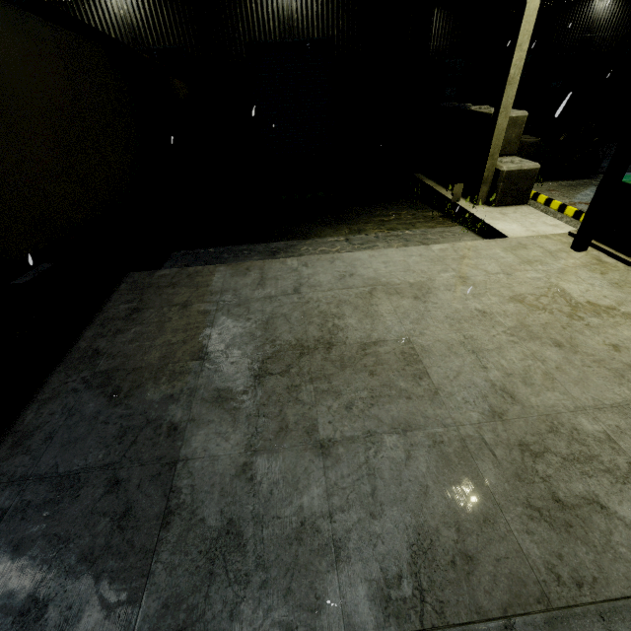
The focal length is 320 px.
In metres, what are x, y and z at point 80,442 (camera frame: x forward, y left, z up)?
(2.94, 2.19, -1.18)

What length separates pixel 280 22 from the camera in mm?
10188

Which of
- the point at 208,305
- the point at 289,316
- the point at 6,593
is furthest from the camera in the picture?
the point at 208,305

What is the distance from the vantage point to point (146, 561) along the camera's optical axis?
7.12 ft

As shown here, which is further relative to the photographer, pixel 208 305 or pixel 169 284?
pixel 169 284

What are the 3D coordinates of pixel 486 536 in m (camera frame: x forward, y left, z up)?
(2.19, -1.19, -1.53)

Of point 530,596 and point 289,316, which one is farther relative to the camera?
point 289,316

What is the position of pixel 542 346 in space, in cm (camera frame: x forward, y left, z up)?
(365, -263, -36)

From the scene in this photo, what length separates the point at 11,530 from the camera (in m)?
2.37

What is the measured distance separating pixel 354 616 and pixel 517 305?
4.00 meters

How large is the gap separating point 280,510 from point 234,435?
0.81m

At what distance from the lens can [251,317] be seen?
4.37 m

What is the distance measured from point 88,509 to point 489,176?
954cm

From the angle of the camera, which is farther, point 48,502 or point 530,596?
point 48,502

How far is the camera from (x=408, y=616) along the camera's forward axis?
189cm

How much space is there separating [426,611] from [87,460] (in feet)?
9.42

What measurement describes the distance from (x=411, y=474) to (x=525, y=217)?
24.2ft

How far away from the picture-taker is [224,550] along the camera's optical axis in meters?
2.20

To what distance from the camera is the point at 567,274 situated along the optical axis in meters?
4.88

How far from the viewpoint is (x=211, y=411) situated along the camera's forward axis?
3.14 metres

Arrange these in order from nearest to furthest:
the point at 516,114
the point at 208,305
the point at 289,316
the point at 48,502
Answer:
the point at 48,502
the point at 289,316
the point at 208,305
the point at 516,114

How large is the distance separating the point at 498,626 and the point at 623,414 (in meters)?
2.26

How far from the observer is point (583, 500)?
234 centimetres
